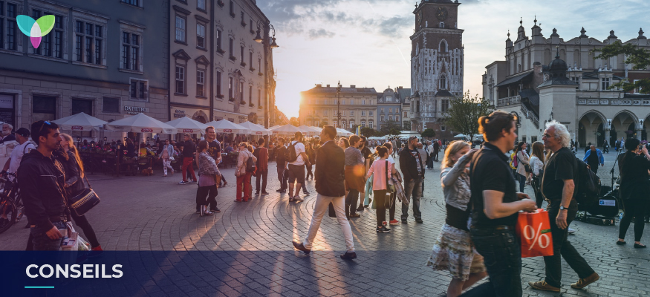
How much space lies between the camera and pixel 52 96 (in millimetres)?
21281

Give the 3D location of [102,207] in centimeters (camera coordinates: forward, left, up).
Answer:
(981, 547, -145)

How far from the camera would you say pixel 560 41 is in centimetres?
6544

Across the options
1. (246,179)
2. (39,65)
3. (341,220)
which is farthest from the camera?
(39,65)

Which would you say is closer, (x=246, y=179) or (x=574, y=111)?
(x=246, y=179)

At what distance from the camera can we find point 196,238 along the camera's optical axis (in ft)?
23.0

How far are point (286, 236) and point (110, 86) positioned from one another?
2138cm

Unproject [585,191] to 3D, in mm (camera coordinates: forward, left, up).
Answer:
(5180, -3377, -553)

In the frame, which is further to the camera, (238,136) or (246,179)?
(238,136)

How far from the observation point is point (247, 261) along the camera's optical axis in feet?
18.9

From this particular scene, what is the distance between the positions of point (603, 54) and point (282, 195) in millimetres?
17155

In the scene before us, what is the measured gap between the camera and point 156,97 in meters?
27.1

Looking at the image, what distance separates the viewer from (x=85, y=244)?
14.7ft

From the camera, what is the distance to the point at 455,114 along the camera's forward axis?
171 feet

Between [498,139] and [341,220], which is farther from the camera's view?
[341,220]

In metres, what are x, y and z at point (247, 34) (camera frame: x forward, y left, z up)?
(40.50, 7.90, 11.55)

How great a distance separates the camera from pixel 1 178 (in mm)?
8180

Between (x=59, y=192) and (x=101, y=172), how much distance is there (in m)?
17.1

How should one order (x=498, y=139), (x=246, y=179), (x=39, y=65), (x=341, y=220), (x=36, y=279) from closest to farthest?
(x=498, y=139) → (x=36, y=279) → (x=341, y=220) → (x=246, y=179) → (x=39, y=65)

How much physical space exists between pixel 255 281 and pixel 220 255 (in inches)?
51.0

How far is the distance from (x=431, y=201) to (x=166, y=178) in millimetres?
11385

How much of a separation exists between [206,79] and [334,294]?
2975 cm

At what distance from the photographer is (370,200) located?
401 inches
